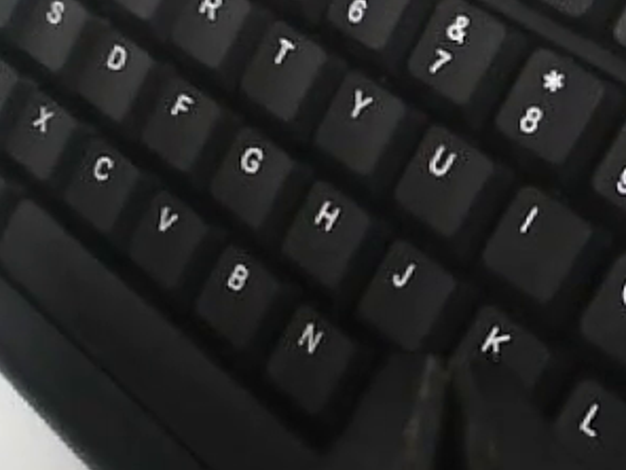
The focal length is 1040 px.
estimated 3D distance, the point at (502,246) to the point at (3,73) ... 0.118 meters
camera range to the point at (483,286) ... 0.165 meters
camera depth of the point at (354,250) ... 0.177 meters
